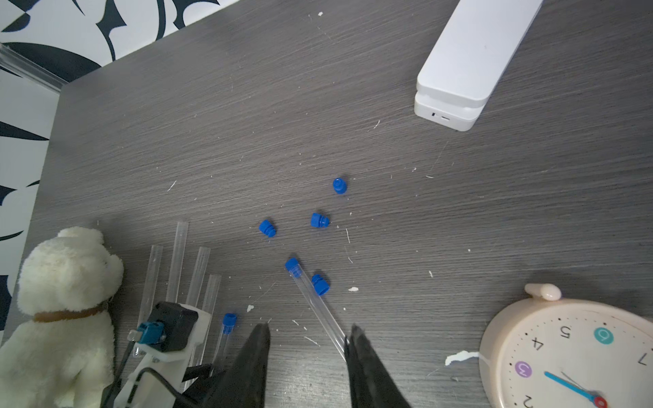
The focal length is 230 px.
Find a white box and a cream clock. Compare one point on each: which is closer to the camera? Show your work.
White box: pixel (486, 29), depth ≈ 21.5 cm
Cream clock: pixel (565, 353), depth ≈ 16.9 cm
Depths: 16.9 < 21.5
Closer: cream clock
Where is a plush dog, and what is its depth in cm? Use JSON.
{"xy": [57, 352], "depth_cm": 28.8}
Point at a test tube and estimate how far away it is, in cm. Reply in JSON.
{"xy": [336, 335], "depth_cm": 25.5}
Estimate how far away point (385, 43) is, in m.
0.314
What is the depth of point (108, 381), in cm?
33.1
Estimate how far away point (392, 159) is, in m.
0.276
